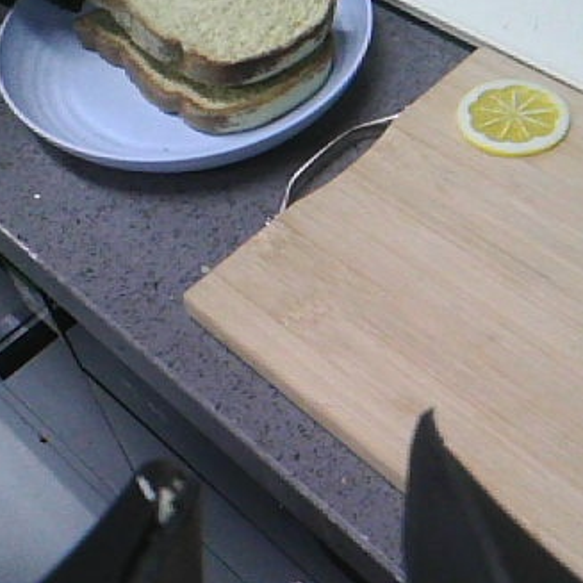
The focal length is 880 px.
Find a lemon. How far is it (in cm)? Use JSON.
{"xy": [509, 116], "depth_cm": 46.6}
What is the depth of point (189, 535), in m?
0.106
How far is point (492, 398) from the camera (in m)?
0.370
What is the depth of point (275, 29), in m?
0.478
